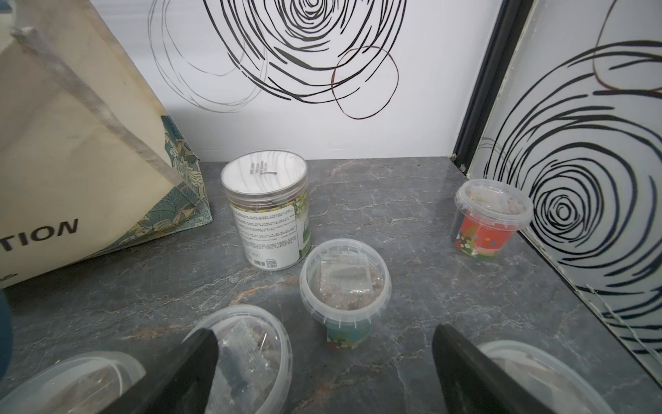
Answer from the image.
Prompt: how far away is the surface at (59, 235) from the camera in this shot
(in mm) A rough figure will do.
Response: 178mm

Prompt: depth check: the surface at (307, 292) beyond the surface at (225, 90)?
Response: No

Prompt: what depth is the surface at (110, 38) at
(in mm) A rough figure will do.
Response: 223mm

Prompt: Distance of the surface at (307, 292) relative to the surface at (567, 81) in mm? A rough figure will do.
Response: 400mm

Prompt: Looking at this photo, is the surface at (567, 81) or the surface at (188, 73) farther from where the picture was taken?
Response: The surface at (188, 73)

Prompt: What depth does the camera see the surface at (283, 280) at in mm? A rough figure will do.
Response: 249mm

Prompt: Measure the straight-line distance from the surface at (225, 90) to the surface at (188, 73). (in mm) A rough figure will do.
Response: 69mm

